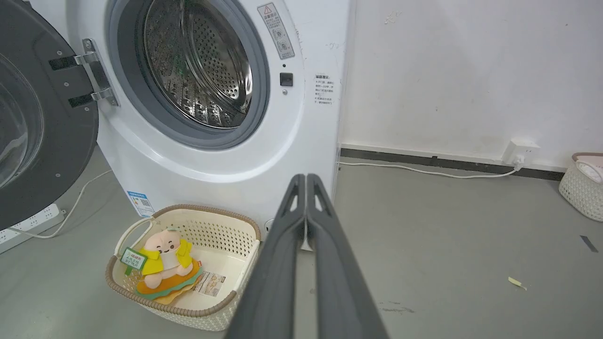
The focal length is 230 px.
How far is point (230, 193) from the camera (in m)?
0.56
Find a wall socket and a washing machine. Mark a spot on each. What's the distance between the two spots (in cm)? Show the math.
Wall socket: at (522, 147), depth: about 82.0 cm
Washing machine: at (195, 83), depth: about 51.6 cm
Gap across the image: about 106.1 cm
Depth gap = 82.0 - 51.6 = 30.4 cm
Straight-line distance = sqrt(gap across the image^2 + depth gap^2) = sqrt(106.1^2 + 30.4^2) = 110.4 cm
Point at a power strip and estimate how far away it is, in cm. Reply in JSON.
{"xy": [49, 217], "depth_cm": 74.8}
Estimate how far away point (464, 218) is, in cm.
75.0
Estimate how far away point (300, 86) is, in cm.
39.3
